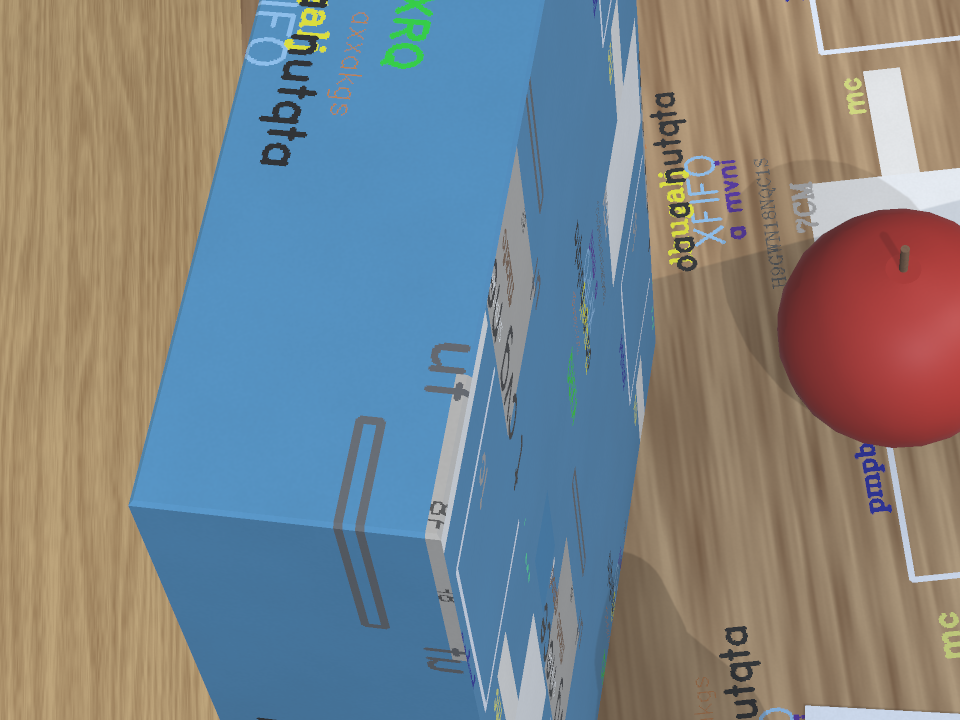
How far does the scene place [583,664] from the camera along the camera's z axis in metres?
0.700

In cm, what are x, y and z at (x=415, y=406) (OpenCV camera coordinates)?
(-1.1, 0.8, 47.0)

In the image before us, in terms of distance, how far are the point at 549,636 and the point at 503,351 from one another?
133mm

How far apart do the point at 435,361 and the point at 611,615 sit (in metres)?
0.299

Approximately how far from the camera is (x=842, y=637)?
0.757 metres

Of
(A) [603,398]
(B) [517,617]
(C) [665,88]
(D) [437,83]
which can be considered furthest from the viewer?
(C) [665,88]

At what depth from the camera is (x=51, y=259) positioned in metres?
1.656

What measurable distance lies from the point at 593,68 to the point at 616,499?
0.584 ft

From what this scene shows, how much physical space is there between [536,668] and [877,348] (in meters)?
0.182

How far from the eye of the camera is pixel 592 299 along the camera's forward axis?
640mm

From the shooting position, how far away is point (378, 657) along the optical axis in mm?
505

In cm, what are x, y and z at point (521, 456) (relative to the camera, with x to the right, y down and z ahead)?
(0.8, 2.0, 54.5)

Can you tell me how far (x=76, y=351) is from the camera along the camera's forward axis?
63.76 inches

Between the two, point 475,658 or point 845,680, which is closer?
point 475,658

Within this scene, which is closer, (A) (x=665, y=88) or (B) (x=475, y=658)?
(B) (x=475, y=658)

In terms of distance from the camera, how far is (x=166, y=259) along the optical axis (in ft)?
5.407

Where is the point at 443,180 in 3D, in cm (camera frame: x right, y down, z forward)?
(-0.7, -3.3, 49.4)

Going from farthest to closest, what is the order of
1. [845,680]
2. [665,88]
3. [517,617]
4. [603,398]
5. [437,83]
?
1. [665,88]
2. [845,680]
3. [603,398]
4. [517,617]
5. [437,83]

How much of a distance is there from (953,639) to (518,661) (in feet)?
0.728

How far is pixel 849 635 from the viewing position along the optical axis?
2.485 ft

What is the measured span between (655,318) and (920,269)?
0.334ft

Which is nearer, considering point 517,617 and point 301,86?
point 301,86

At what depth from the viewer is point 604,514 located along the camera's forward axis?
71.5 centimetres
